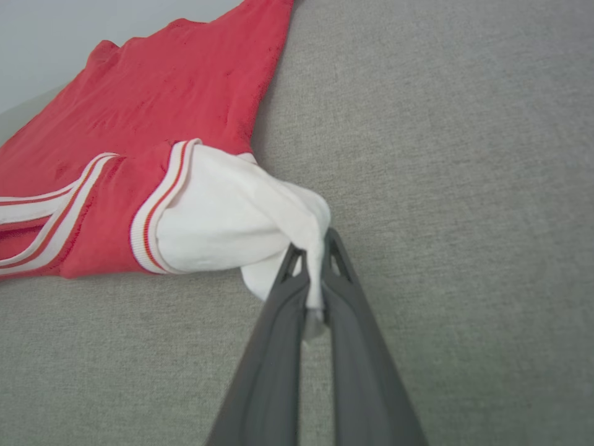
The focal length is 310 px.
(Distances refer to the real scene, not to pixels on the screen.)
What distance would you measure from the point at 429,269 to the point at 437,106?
0.100 m

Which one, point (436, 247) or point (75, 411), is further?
point (75, 411)

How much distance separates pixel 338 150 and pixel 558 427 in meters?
0.159

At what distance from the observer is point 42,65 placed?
2.026 feet

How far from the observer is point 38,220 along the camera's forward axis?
209 mm

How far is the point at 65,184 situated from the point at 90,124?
78mm

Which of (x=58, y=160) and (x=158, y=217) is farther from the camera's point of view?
(x=58, y=160)

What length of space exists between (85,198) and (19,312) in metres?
0.103

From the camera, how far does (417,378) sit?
4.86 inches

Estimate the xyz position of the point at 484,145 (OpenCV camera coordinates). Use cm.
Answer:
(10.0, -4.1, 15.4)

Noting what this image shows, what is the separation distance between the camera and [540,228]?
5.08 inches

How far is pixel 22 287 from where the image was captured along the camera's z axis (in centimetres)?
22.0

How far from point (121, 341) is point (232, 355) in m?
0.072

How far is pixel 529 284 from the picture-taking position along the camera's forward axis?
12.2cm

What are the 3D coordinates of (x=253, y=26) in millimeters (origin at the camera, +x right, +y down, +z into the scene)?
(-42, -188, 286)

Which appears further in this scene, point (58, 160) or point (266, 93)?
point (58, 160)

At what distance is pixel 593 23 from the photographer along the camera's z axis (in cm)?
17.3

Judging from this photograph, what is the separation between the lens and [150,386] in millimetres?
160

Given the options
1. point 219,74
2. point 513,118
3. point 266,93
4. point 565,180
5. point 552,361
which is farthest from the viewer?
point 219,74

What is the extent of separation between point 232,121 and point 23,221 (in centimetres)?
15.9

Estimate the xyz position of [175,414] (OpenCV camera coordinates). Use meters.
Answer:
(-0.060, 0.095, 0.151)

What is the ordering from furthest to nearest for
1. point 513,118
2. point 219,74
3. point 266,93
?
point 219,74 → point 266,93 → point 513,118

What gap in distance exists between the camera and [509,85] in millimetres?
166
